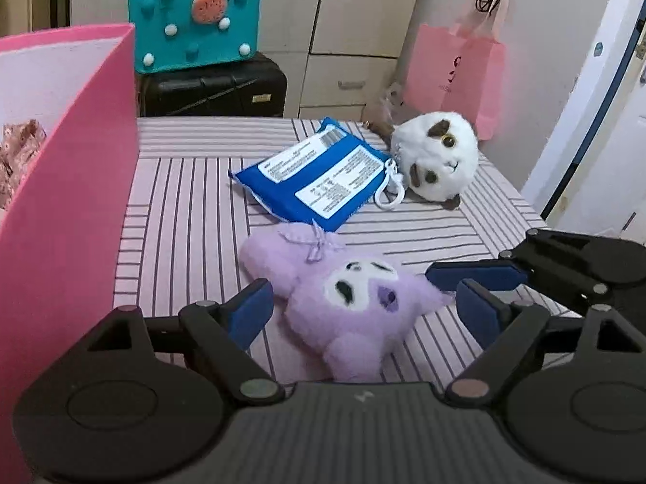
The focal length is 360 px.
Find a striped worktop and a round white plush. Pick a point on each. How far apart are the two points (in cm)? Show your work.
Striped worktop: at (191, 212), depth: about 22.3 cm
Round white plush: at (436, 159), depth: about 26.3 cm
Gap across the image: about 17.5 cm
Depth gap = 26.3 - 22.3 = 4.0 cm
Straight-line distance = sqrt(gap across the image^2 + depth gap^2) = sqrt(17.5^2 + 4.0^2) = 18.0 cm
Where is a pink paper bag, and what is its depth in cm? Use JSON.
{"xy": [455, 80], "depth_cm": 86.8}
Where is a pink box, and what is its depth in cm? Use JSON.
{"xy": [56, 212], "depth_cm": 8.8}
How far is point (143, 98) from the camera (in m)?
0.64
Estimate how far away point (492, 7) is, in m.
0.77
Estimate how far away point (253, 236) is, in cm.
18.7
